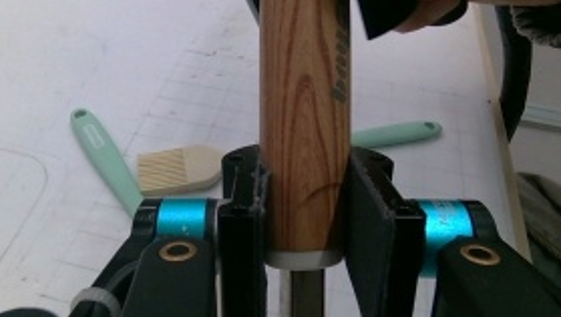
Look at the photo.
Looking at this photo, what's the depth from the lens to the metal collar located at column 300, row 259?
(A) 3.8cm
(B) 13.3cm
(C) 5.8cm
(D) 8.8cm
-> (D) 8.8cm
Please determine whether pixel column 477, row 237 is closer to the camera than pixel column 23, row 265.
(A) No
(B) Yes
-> (B) Yes
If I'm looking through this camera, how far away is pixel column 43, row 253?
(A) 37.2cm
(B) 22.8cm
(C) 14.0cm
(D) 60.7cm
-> (B) 22.8cm
